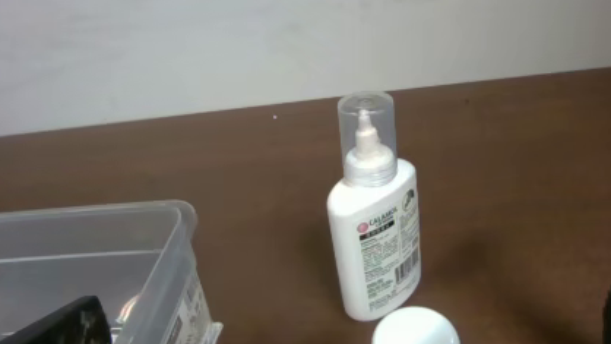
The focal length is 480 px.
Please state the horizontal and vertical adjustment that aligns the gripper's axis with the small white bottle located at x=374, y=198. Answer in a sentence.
Move the gripper 2.0 centimetres to the right and 6.1 centimetres down.
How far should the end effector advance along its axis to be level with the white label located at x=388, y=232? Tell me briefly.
15.5 centimetres along the approach axis.
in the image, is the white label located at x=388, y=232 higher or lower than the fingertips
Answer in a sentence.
The white label located at x=388, y=232 is higher in the image.
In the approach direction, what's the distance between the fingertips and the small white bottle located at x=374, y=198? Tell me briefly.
15.2 centimetres or so.
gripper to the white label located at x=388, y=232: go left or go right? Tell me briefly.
Right for the white label located at x=388, y=232.
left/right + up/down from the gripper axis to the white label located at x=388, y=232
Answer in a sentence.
In the tool frame, pointing the fingers straight at the white label located at x=388, y=232 calls for a shift of 2.9 centimetres to the right and 8.5 centimetres down.
